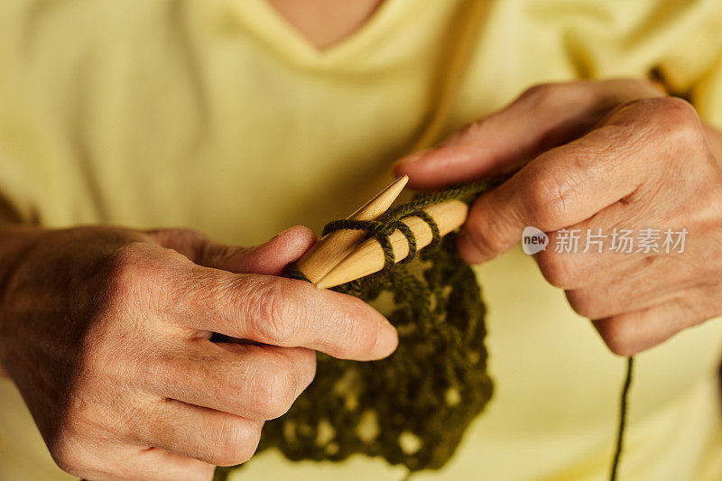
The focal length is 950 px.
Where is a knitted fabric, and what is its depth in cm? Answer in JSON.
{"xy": [414, 374], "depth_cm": 33.5}
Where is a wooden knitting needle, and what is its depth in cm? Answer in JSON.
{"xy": [399, 242], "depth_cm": 25.9}
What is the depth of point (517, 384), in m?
0.341
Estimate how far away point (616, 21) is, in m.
0.354
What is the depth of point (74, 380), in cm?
25.3
